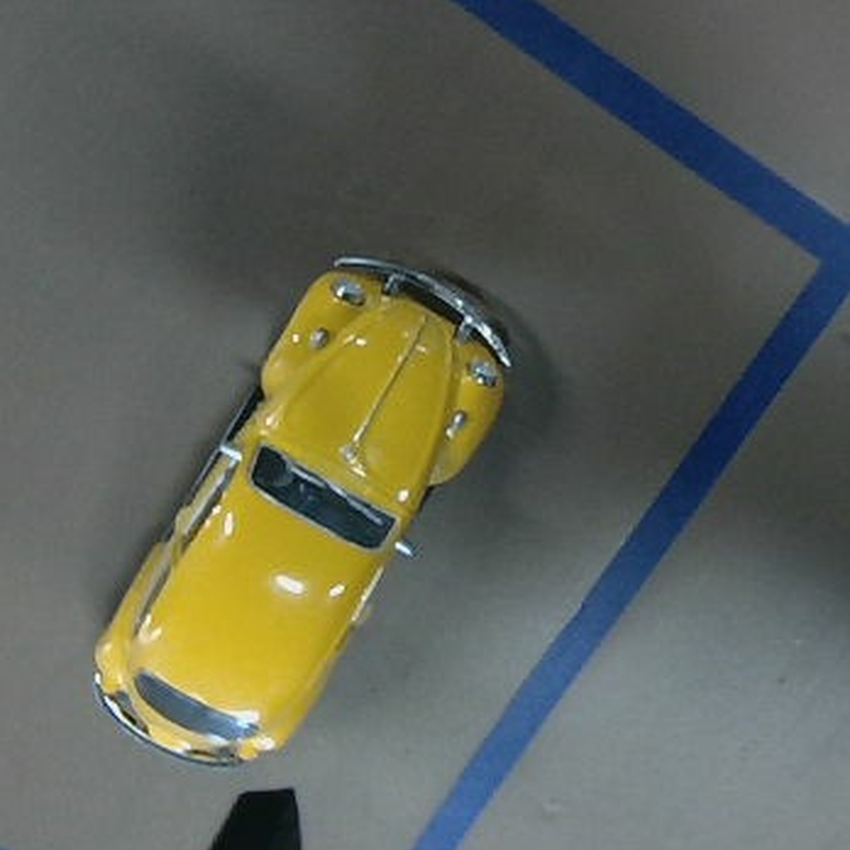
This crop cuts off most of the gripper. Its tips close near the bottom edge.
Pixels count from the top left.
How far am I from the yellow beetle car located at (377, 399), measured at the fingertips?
10.5 cm
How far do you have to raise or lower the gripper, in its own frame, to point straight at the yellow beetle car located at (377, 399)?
up: 5.1 cm
